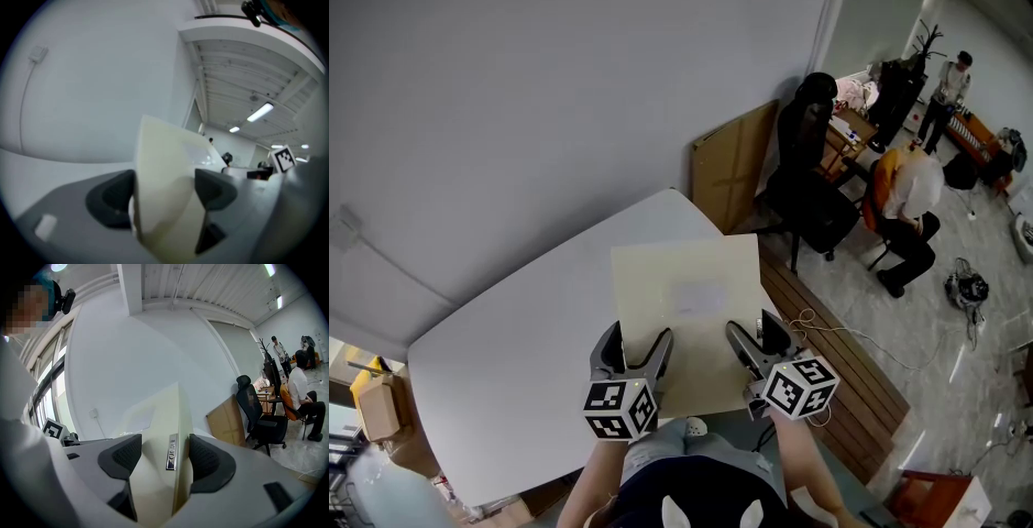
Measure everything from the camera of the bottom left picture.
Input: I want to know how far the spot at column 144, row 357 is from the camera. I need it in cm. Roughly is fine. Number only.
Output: 74
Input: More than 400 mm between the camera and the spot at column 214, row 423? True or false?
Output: True.
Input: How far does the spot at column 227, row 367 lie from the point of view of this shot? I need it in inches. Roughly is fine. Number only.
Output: 37
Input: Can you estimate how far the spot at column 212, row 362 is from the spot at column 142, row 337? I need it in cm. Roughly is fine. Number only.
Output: 91
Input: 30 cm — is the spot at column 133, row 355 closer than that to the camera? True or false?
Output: False.
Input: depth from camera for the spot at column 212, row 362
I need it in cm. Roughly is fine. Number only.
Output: 88
